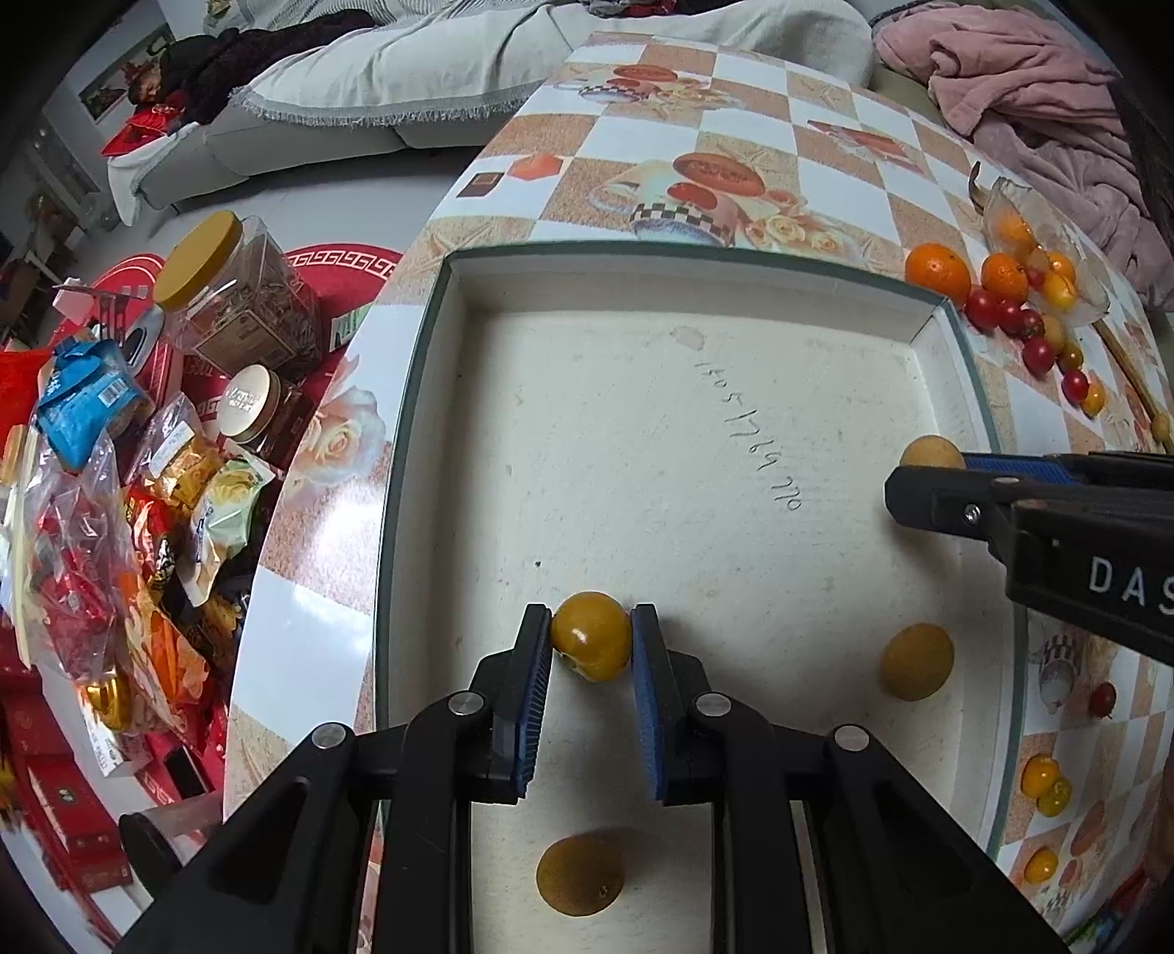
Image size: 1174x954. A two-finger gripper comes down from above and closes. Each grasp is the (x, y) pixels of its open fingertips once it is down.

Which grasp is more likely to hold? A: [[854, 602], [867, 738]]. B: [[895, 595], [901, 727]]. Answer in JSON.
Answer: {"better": "B", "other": "slips"}

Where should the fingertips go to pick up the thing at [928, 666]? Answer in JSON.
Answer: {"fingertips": [[895, 727], [912, 593]]}

